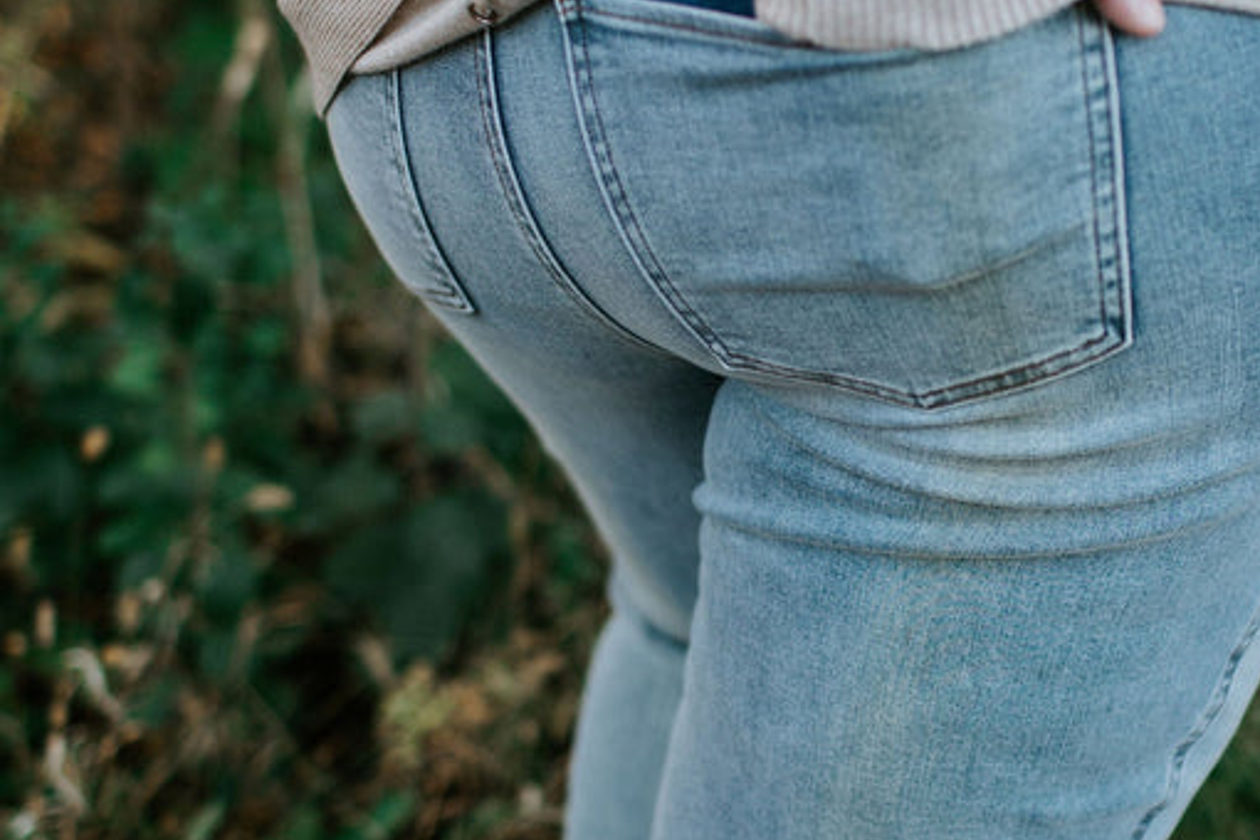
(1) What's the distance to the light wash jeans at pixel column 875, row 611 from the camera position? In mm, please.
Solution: 715 mm.
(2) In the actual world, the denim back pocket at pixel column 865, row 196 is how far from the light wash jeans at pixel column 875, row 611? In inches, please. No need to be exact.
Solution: 6 in.
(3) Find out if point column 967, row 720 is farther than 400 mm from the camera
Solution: Yes.
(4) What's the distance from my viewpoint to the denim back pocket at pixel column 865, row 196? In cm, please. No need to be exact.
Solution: 64 cm.
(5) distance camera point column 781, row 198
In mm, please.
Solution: 651 mm.
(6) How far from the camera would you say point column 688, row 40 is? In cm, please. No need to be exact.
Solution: 65 cm.
